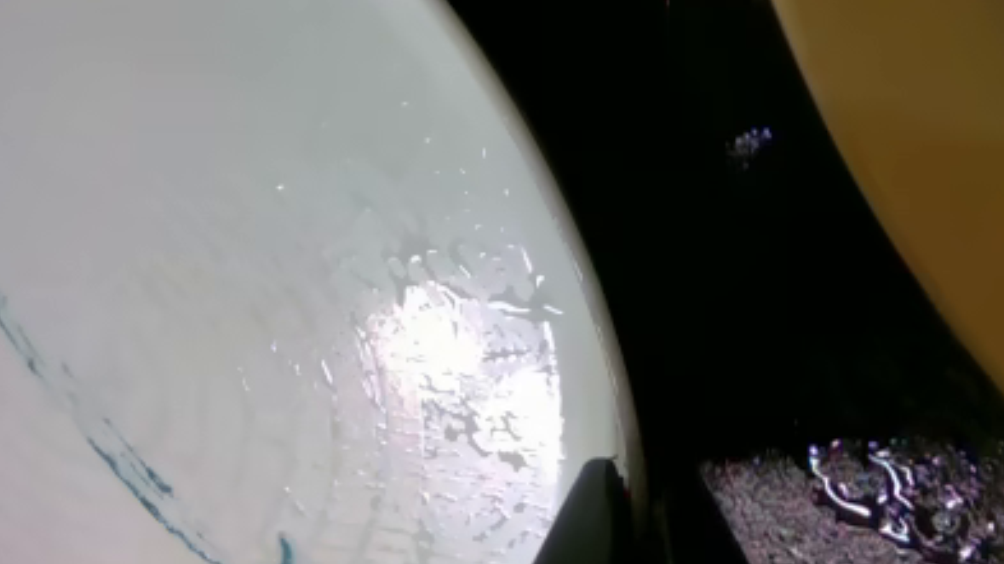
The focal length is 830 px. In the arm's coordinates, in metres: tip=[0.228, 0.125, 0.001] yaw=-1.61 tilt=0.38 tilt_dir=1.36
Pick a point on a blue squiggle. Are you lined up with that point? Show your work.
Blue squiggle: pixel (113, 455)
Going straight down, the gripper lands at: (648, 464)
Offset right in the picture ≈ -0.080 m
Offset up in the picture ≈ -0.012 m
Picture right, in the arm's axes = (cos(yaw), sin(yaw)) = (cos(-1.61), sin(-1.61)) = (-0.039, -0.999)
Picture up, in the arm's axes = (-sin(yaw), cos(yaw)) = (0.999, -0.039)
Move = offset right * picture right + offset up * picture up = -0.080 * (-0.039, -0.999) + (-0.012) * (0.999, -0.039) = (-0.009, 0.080) m
Goal = tip + move = (0.228, 0.125) + (-0.009, 0.080) = (0.219, 0.205) m
Length of the move = sqrt((-0.009)^2 + 0.080^2) = 0.081 m
Lined up (within 0.02 m)? 0.081 >= 0.02, so no
